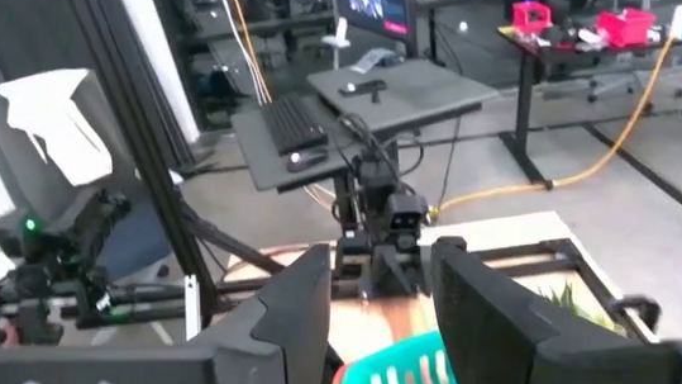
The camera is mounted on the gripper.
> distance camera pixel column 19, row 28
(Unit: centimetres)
256.5 centimetres
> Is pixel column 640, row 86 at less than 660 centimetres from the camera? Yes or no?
yes
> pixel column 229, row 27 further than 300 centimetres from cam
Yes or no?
yes
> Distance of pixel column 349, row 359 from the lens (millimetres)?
704 millimetres
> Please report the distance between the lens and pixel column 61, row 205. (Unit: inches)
67.3 inches
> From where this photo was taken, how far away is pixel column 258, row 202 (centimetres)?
278.0 centimetres
